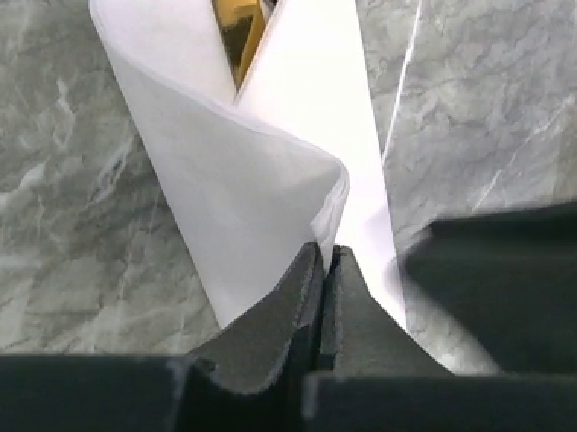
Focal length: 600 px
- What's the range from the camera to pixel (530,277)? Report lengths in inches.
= 6.1
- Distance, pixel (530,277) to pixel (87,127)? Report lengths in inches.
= 5.3
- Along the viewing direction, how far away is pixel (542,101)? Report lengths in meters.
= 0.307
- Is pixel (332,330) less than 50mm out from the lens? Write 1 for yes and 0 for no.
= 0
